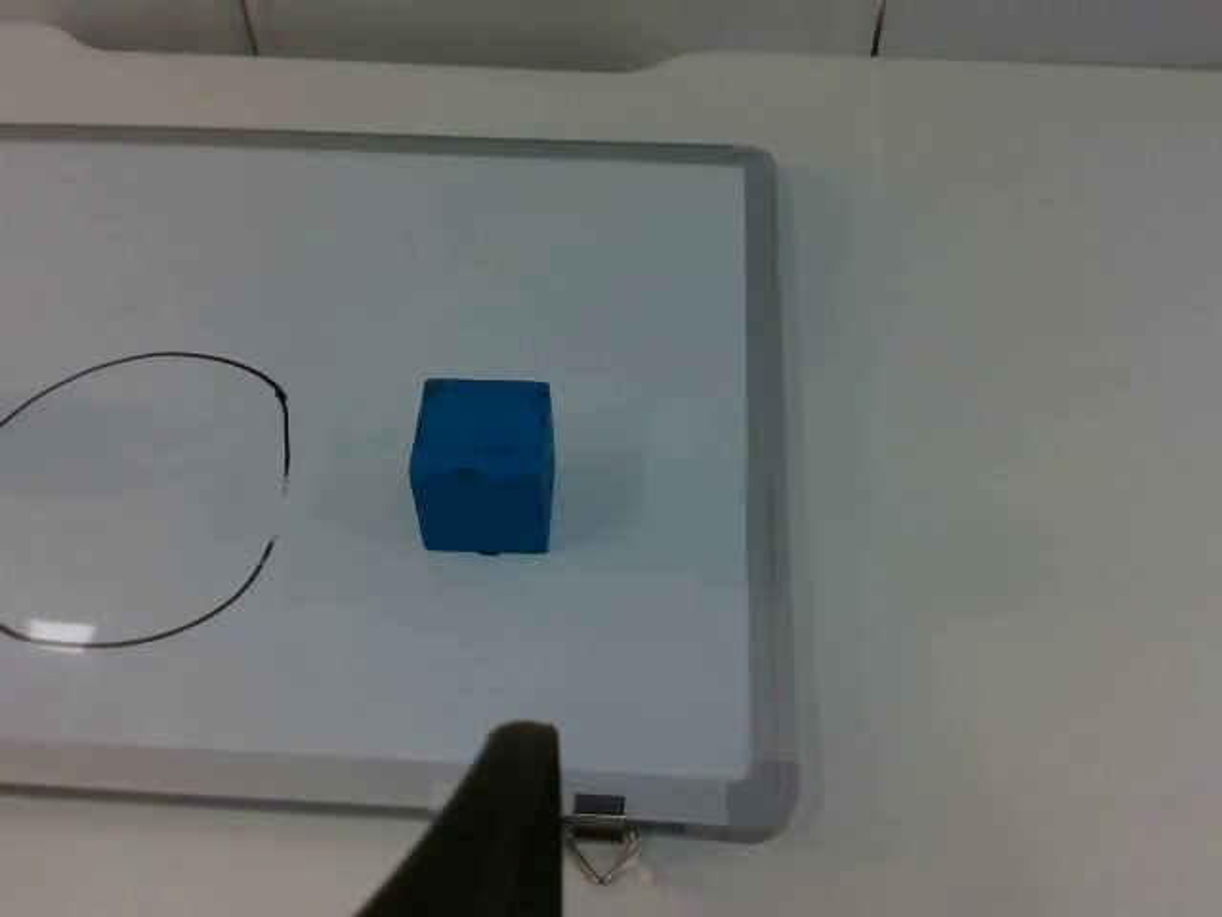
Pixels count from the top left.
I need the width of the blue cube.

54 millimetres

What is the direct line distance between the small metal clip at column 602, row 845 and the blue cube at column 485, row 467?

138 millimetres

